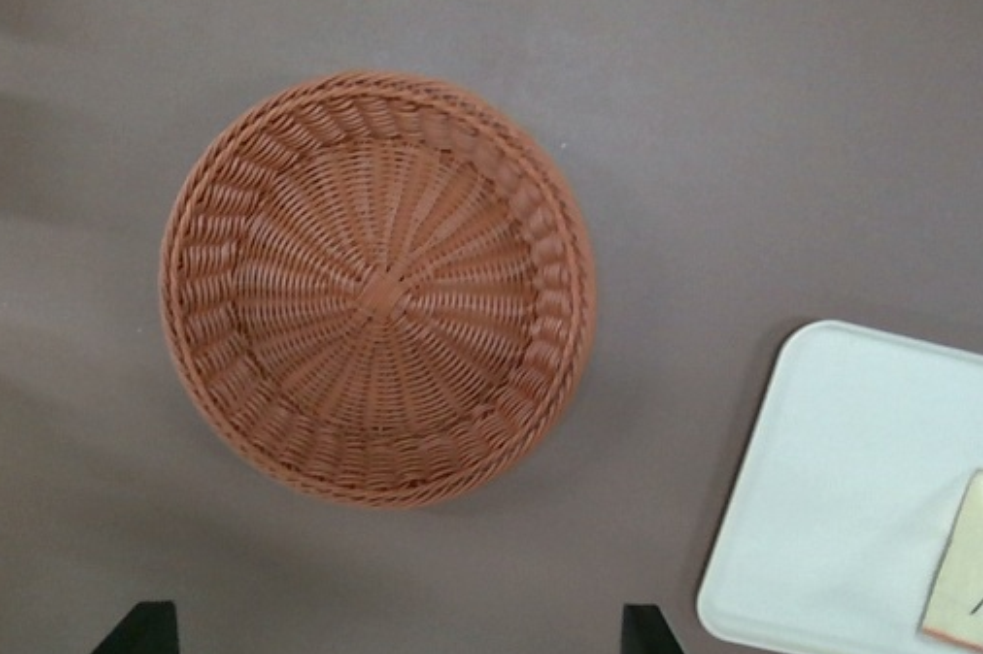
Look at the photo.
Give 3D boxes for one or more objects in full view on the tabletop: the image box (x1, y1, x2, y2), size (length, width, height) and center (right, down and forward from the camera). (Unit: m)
- brown wicker basket: [161, 72, 594, 507], [0.283, 0.281, 0.060], [-0.078, -0.021, 0.528] m

